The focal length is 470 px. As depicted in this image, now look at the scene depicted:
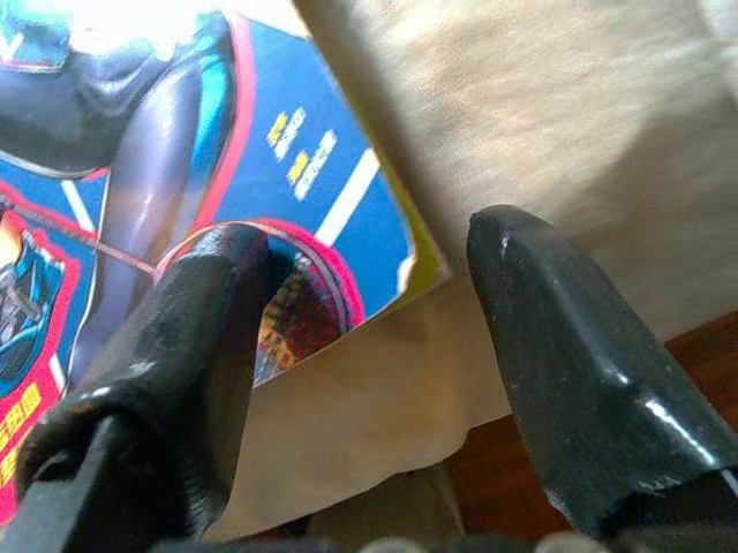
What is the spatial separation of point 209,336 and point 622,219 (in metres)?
0.091

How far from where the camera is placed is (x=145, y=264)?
11.6 cm

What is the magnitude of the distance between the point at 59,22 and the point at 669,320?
16.6cm

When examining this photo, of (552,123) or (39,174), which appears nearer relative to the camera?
(552,123)

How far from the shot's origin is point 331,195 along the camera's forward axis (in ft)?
0.327

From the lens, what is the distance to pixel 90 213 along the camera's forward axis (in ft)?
0.389

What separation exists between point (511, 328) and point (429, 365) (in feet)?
0.144

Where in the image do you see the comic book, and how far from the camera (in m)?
(174,151), 0.109 m

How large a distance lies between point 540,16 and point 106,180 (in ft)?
0.354

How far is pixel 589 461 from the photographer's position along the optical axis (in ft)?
0.197

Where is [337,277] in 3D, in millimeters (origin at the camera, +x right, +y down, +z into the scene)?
(-6, 1, 100)

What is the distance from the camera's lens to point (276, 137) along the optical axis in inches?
4.00

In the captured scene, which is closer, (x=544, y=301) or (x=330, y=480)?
(x=544, y=301)

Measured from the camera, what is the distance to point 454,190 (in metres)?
0.105

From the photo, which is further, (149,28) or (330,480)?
(330,480)

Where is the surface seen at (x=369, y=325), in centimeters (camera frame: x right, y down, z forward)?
(0.1, 1.3, 11.7)

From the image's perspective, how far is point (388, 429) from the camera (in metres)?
0.130

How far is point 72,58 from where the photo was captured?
0.110 metres
